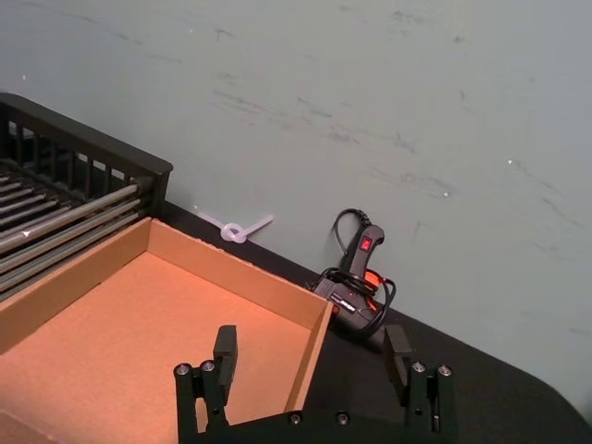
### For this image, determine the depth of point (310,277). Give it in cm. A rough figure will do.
43cm

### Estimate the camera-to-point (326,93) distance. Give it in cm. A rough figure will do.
36cm

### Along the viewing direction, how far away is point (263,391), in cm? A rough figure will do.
28cm

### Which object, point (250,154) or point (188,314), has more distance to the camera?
point (250,154)

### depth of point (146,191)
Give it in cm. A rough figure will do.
34cm

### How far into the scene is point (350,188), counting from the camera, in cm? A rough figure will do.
39cm

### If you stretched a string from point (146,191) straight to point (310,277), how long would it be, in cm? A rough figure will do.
20cm

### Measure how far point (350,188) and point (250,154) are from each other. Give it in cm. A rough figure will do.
12cm

